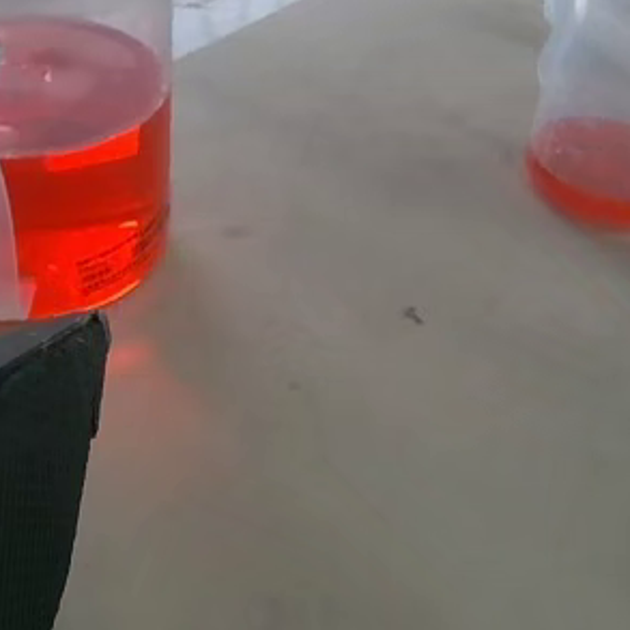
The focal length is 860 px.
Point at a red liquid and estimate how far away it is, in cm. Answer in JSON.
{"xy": [603, 170], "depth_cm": 29.3}
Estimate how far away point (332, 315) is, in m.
0.25
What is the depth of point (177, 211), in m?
0.28
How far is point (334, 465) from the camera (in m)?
0.21
